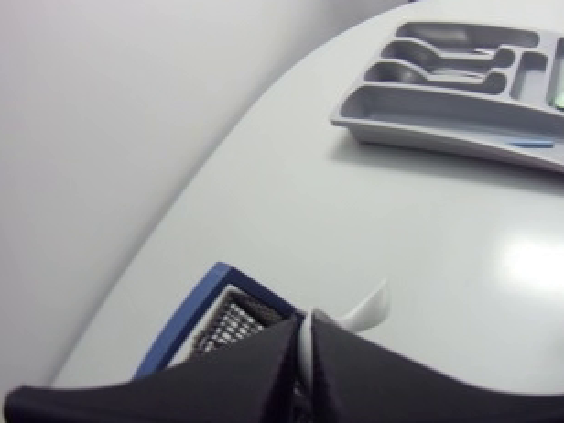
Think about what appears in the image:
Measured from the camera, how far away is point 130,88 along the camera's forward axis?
663mm

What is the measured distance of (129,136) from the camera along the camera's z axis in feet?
2.236

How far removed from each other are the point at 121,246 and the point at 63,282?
0.129m

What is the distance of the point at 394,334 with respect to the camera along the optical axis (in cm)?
41.1

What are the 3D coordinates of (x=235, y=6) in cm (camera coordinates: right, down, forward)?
(-9.9, -41.9, 77.3)

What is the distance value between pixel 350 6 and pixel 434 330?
927 millimetres

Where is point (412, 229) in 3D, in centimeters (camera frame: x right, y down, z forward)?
(15.6, 2.2, 47.9)

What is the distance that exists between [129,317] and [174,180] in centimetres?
27.4

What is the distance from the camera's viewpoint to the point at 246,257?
58.3 centimetres

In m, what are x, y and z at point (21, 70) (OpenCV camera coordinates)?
(-0.398, -0.215, 0.515)

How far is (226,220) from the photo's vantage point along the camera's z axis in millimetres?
653

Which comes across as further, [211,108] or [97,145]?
[211,108]

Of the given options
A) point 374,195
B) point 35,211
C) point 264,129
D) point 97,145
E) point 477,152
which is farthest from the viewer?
point 264,129

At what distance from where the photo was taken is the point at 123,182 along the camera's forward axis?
2.275ft

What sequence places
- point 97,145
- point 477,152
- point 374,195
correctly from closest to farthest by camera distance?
point 477,152 → point 374,195 → point 97,145

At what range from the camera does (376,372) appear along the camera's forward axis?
0.061m

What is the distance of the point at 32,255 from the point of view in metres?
0.589

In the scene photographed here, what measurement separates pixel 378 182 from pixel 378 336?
21.9 cm

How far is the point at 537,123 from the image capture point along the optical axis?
1.497ft

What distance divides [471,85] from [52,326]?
2.599ft

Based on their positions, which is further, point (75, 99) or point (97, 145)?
point (97, 145)

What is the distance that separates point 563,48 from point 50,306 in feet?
3.105
